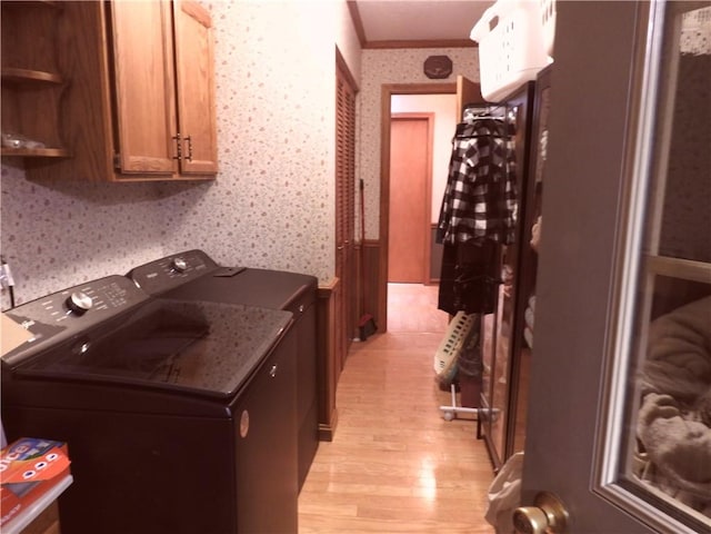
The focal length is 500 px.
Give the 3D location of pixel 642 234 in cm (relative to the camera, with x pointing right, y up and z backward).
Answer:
(35, 4, -61)

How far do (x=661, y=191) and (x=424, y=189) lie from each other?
566 cm

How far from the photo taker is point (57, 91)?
144 cm

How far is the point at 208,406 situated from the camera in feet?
3.73

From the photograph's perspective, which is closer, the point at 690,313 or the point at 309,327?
the point at 690,313

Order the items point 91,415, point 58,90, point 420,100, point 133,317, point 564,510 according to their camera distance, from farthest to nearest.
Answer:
point 420,100, point 133,317, point 58,90, point 91,415, point 564,510

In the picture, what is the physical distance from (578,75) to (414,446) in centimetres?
229

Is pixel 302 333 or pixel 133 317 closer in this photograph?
pixel 133 317

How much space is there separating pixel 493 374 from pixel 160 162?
1760 millimetres

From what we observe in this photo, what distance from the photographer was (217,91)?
7.97 ft

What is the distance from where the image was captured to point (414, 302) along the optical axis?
5.54 metres

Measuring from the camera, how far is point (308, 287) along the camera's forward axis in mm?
2316

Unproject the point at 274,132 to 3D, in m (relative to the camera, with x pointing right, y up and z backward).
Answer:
(-0.39, 0.65, -2.46)

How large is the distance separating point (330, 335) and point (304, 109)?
3.74ft

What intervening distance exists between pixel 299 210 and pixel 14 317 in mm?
1379

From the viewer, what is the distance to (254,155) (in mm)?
2477

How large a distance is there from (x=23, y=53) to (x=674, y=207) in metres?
1.64

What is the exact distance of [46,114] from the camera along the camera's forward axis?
1.44m

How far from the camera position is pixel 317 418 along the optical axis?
2.61m

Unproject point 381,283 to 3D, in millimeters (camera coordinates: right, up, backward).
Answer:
(225, -139, -4344)

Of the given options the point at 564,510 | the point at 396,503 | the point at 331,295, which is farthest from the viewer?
the point at 331,295

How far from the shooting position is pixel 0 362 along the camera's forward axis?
47.9 inches
